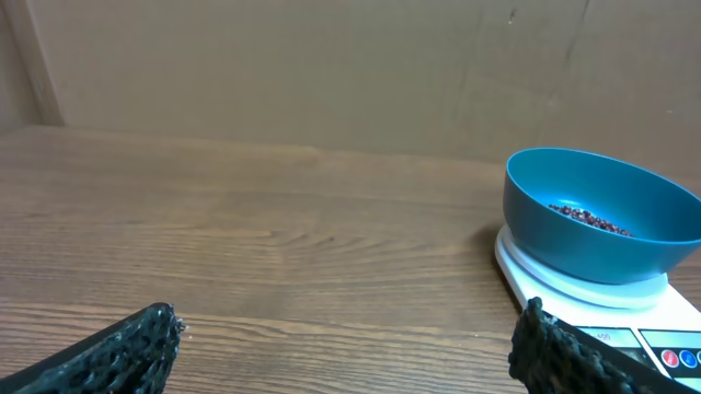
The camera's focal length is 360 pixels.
[request] How far off is the scale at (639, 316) from the hand's fingertips? In inches, please. Leave out the unit.
[reply] 12.6
[request] Should the end effector go left or right so it's aligned with the blue bowl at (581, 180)?
[reply] right
[request] Would moving the gripper 7.1 inches in its pointing direction leave it still before the blue bowl? Write 1 for yes and 0 for no.
[reply] 1
